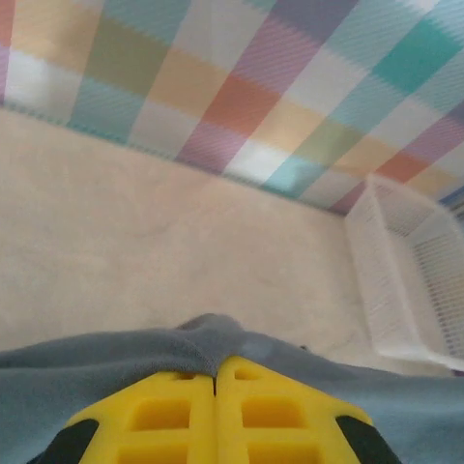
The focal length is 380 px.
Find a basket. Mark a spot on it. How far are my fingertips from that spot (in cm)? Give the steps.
Where the fingertips would meet: pixel (215, 376), depth ≈ 9.3 cm
Basket: pixel (431, 309), depth ≈ 74.3 cm
Forward = object depth - fingertip depth = 74.3 - 9.3 = 65.0 cm
Right of the fingertips ≈ 43.2 cm
Down from the fingertips ≈ 11.6 cm
Straight-line distance = √(forward² + right² + down²) = √(65.0² + 43.2² + 11.6²) = 78.9 cm
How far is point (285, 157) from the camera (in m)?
0.652
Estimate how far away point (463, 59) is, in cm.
51.8
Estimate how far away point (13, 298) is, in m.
0.389
